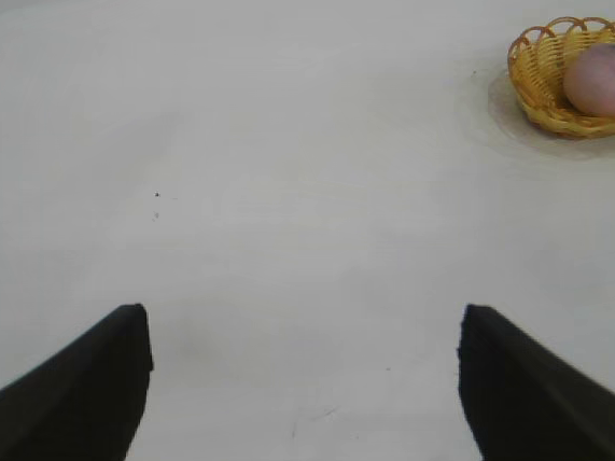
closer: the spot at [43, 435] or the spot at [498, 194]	The spot at [43, 435]
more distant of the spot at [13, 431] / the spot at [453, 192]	The spot at [453, 192]
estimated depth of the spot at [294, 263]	41 cm
